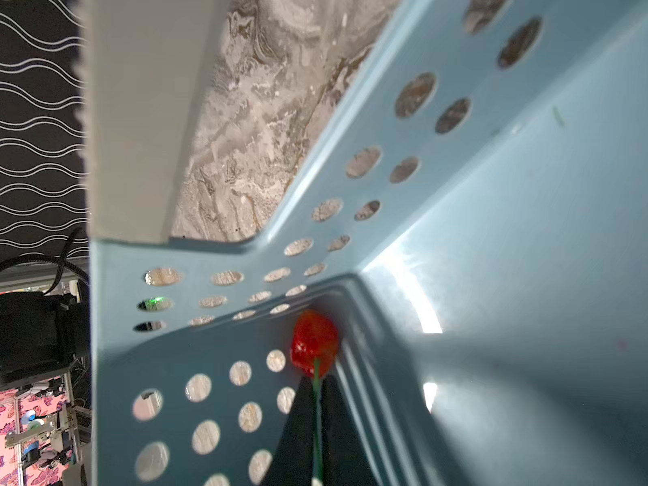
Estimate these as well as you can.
farther object (the point at (x=38, y=365) | the point at (x=359, y=461)): The point at (x=38, y=365).
viewer distance to the blue basket at (x=532, y=252): 6.6 cm.
the point at (x=490, y=341) z-depth: 7.6 cm.
the point at (x=466, y=420) range from camera: 8.4 cm.
sensor-to-point at (x=521, y=440) distance: 7.5 cm.
the point at (x=360, y=289) minus the point at (x=304, y=253) depth: 2.0 cm.
the point at (x=359, y=461) to the blue basket at (x=532, y=252) straight line: 6.1 cm.
